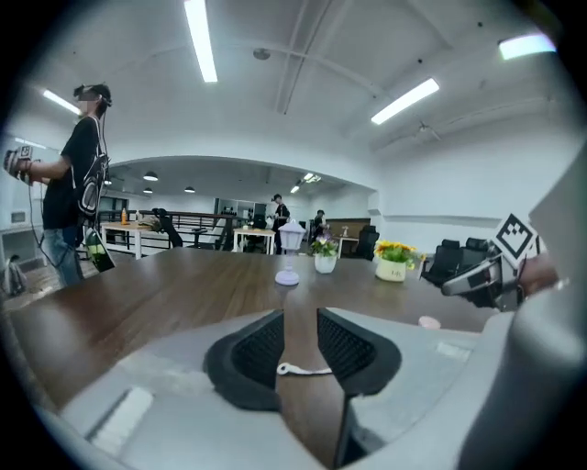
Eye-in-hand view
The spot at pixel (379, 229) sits 124.5in from the camera.
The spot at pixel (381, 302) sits 12.6in from the camera.
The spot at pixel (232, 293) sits 12.1in from the camera.
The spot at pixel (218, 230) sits 111.9in from the camera.
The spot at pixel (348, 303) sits 12.5in from the camera.
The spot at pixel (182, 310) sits 7.8in from the camera.
